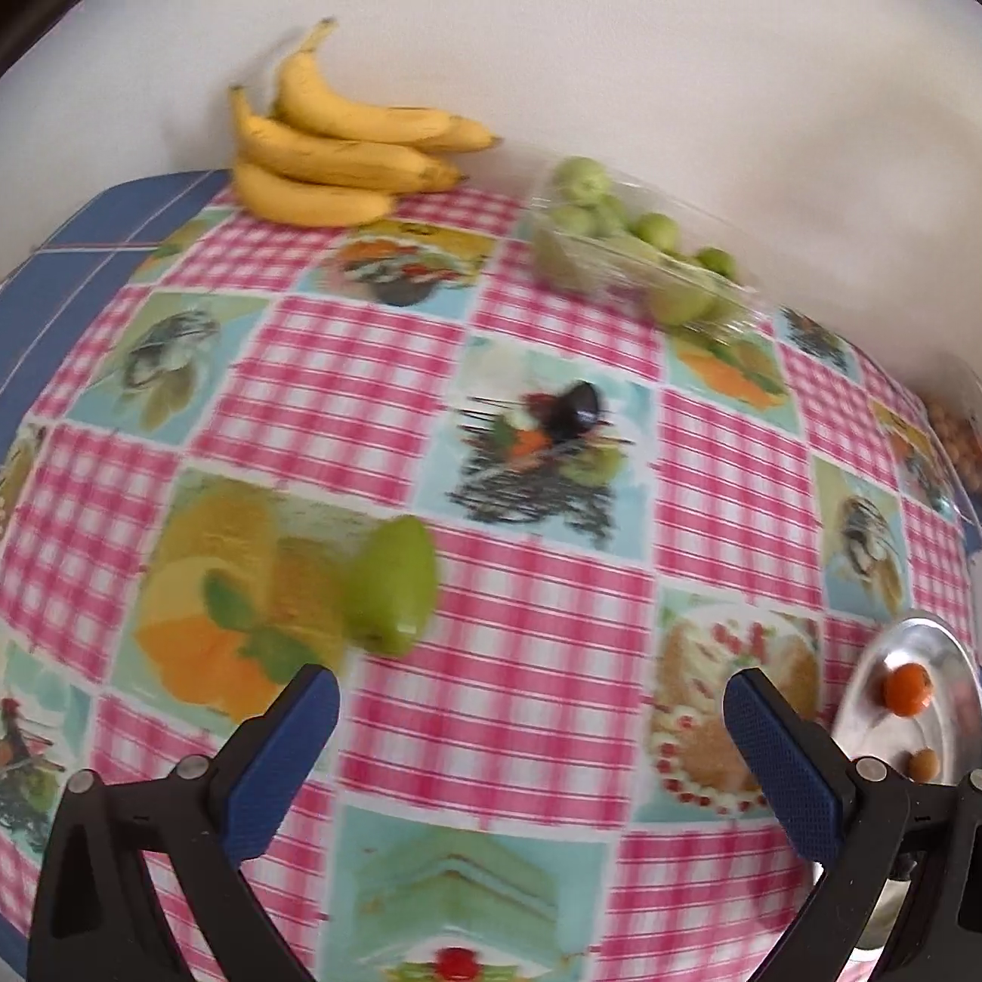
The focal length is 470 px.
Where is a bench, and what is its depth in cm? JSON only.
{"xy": [369, 393], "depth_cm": 23.0}
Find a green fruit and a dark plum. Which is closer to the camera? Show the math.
Green fruit: pixel (393, 594), depth ≈ 16.3 cm
Dark plum: pixel (581, 409), depth ≈ 23.2 cm
Compare the depths: 16.3 < 23.2
Answer: green fruit
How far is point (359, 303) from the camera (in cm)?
25.2
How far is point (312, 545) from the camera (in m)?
0.194
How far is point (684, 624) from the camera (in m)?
0.219
